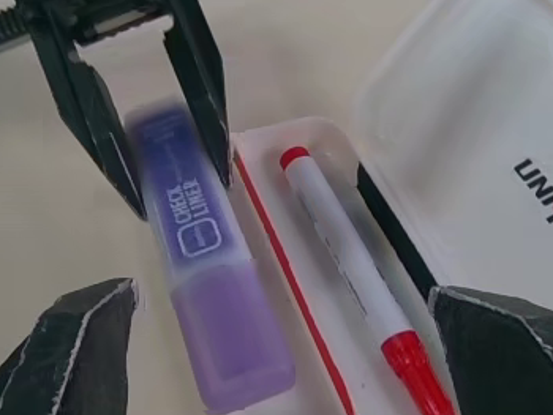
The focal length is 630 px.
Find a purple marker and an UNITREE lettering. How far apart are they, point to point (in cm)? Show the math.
Purple marker: pixel (239, 355), depth ≈ 16.2 cm
UNITREE lettering: pixel (552, 198), depth ≈ 20.3 cm
Offset across the image ≈ 11.1 cm
Depth offset = 20.3 − 16.2 = 4.1 cm
Distance = √(offset across the image² + depth offset²) = √(11.1² + 4.1²) = 11.8 cm
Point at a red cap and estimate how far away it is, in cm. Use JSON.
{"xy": [405, 351], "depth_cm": 21.0}
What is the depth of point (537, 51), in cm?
21.3
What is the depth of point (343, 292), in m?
0.23
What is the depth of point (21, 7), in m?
0.19
